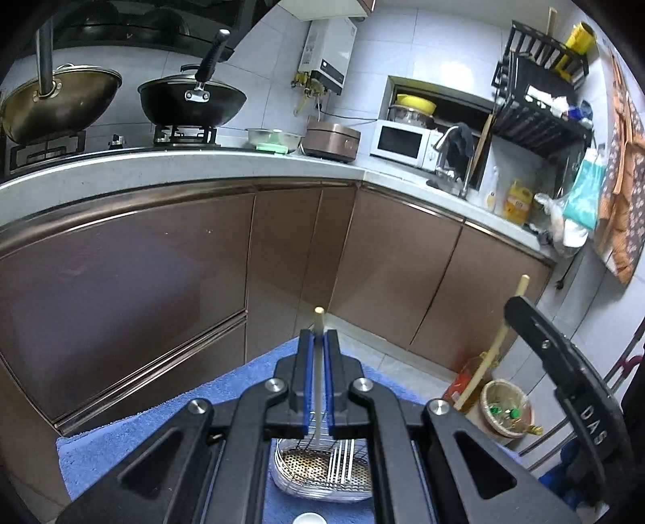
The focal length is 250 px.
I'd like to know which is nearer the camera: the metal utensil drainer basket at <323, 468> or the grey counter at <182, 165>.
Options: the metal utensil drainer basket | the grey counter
the metal utensil drainer basket
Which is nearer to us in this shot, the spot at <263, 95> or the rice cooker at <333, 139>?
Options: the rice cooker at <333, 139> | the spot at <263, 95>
the spot at <263, 95>
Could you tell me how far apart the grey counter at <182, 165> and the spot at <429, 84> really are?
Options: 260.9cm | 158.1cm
158.1cm
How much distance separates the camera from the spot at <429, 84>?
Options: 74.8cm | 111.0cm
111.0cm
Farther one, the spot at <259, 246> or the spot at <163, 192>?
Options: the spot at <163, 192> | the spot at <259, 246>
the spot at <259, 246>
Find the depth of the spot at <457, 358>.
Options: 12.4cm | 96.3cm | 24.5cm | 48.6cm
96.3cm
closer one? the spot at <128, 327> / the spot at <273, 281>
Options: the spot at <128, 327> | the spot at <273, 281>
the spot at <128, 327>
